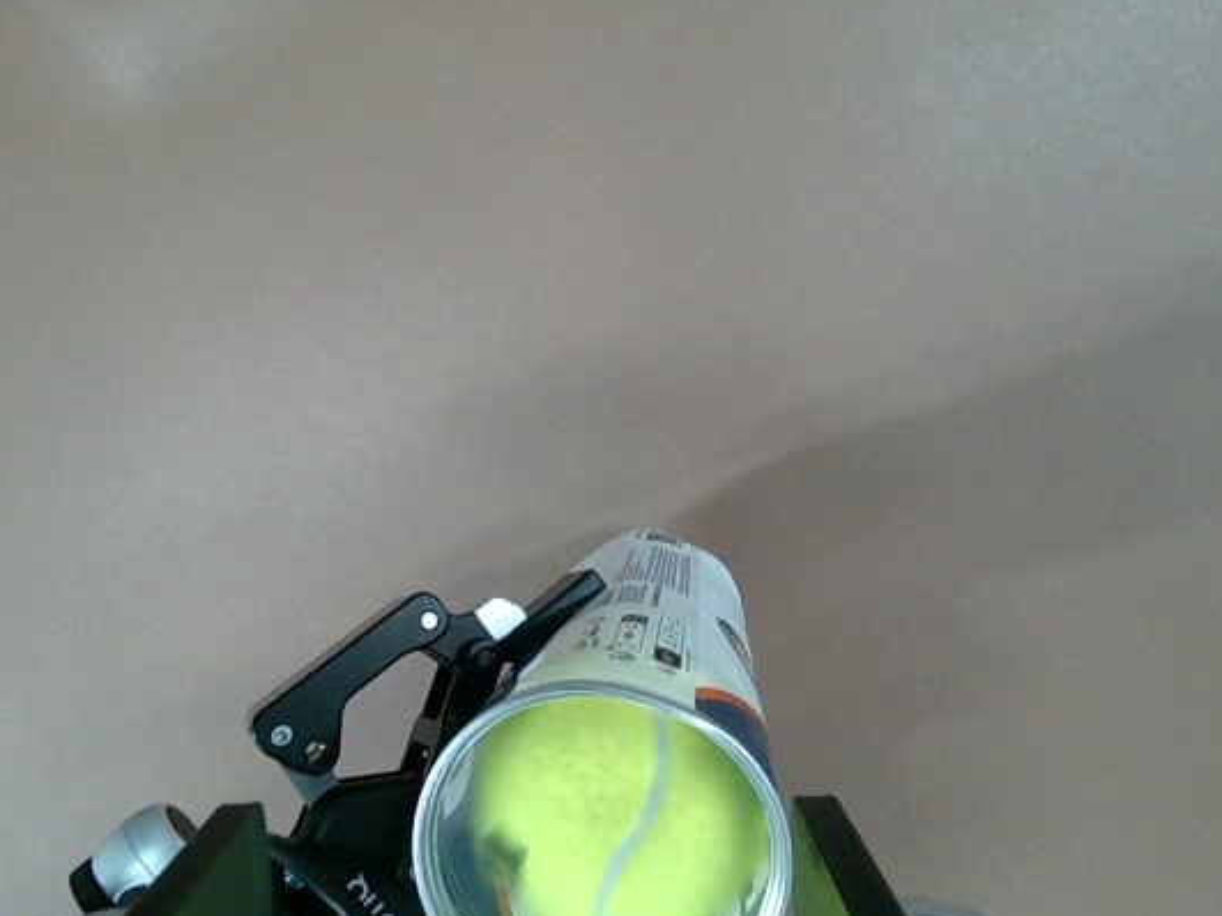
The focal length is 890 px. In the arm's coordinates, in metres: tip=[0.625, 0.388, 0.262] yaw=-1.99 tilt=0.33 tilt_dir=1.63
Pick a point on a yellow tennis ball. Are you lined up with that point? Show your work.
Yellow tennis ball: pixel (622, 845)
Where the gripper would land: (554, 775)
Gap right in the picture ≈ 0.014 m
Gap up in the picture ≈ -0.014 m
Picture right, in the arm's axes = (cos(yaw), sin(yaw)) = (cos(-1.99), sin(-1.99)) = (-0.407, -0.913)
Picture up, in the arm's axes = (-sin(yaw), cos(yaw)) = (0.913, -0.407)
Move = gap right · picture right + gap up · picture up = 0.014 · (-0.407, -0.913) + (-0.014) · (0.913, -0.407) = (-0.018, -0.007) m
Target = tip + move = (0.625, 0.388) + (-0.018, -0.007) = (0.607, 0.381) m
Distance to move = √((-0.018)² + (-0.007)²) = 0.019 m
Lined up (within 0.02 m)? 0.019 < 0.02, so yes
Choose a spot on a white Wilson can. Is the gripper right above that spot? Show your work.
White Wilson can: pixel (686, 617)
Where the gripper would land: (554, 775)
Gap right in the picture ≈ 0.018 m
Gap up in the picture ≈ 0.017 m
Picture right, in the arm's axes = (cos(yaw), sin(yaw)) = (cos(-1.99), sin(-1.99)) = (-0.407, -0.913)
Picture up, in the arm's axes = (-sin(yaw), cos(yaw)) = (0.913, -0.407)
Move = gap right · picture right + gap up · picture up = 0.018 · (-0.407, -0.913) + 0.017 · (0.913, -0.407) = (0.008, -0.023) m
Target = tip + move = (0.625, 0.388) + (0.008, -0.023) = (0.633, 0.365) m
Distance to move = √(0.008² + (-0.023)²) = 0.024 m
Lined up (within 0.02 m)? 0.024 ≥ 0.02, so no
